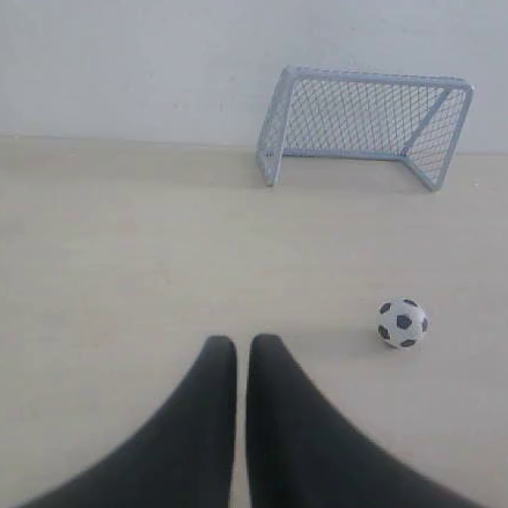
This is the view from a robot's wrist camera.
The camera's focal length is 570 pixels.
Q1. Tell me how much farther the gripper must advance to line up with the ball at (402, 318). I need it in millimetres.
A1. 255

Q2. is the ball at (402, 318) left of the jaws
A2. no

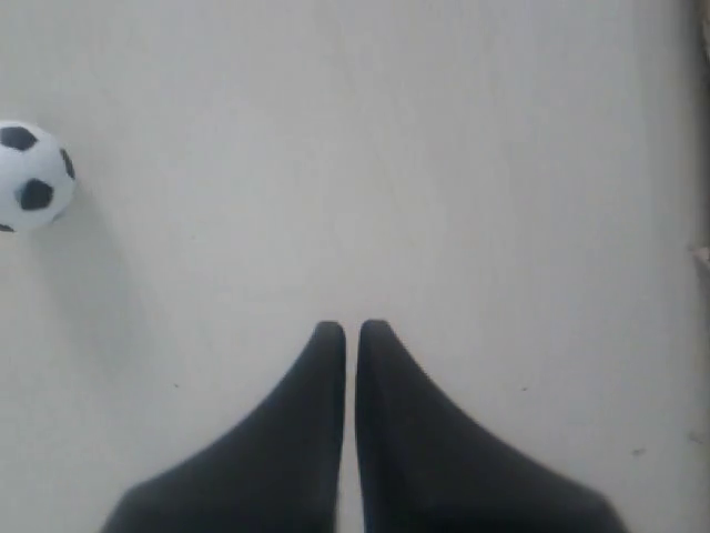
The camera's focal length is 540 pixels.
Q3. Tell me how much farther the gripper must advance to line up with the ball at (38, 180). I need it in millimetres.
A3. 61

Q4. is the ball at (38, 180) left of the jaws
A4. yes

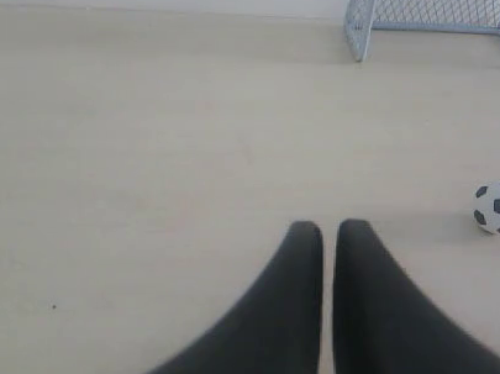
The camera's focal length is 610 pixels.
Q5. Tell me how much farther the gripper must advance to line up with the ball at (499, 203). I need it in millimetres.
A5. 255

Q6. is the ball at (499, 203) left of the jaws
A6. no

